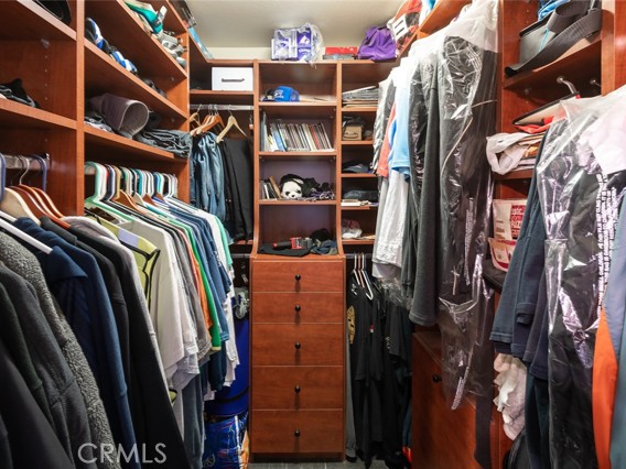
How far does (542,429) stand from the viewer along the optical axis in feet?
2.47

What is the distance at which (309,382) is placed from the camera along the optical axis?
2106 millimetres

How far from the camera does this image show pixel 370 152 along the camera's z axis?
2.47m

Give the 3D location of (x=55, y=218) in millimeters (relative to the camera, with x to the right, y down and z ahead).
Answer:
(-611, -38, 879)

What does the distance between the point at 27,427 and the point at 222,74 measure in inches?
84.6

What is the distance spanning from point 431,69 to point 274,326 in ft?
5.09

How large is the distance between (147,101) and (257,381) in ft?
5.20

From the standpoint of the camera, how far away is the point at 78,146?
1.01m

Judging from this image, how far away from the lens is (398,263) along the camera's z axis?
1.38 meters

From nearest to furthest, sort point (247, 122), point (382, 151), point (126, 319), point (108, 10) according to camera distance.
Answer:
point (126, 319)
point (108, 10)
point (382, 151)
point (247, 122)

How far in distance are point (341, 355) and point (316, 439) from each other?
52 centimetres

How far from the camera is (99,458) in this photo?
64 centimetres

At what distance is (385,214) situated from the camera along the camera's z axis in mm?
1486

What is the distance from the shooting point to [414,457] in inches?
70.3

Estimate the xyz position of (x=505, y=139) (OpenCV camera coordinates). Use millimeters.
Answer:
(562, -278, 1027)

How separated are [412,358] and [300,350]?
0.65 meters

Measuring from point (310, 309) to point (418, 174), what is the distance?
1.15 meters

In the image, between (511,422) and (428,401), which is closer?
(511,422)

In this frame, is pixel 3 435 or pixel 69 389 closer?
pixel 3 435

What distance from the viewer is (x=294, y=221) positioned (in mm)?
2606

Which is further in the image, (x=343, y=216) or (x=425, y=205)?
(x=343, y=216)

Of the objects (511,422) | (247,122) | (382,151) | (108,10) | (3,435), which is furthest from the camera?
(247,122)

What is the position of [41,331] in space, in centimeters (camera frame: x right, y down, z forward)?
(-43, 15, 58)
